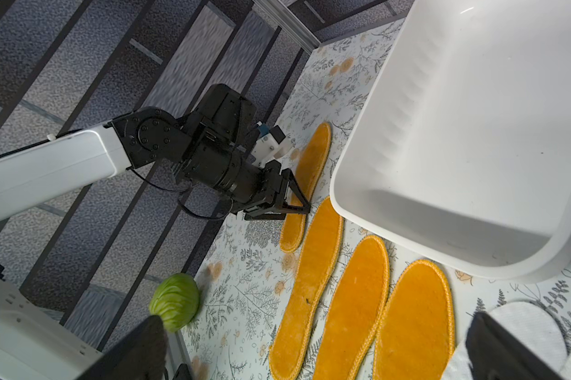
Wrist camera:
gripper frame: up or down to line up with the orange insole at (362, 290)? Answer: Move down.
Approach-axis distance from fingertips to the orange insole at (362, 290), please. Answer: The orange insole at (362, 290) is 18.9 cm ahead.
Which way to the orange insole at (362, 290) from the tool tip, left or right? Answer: Right, that's it.
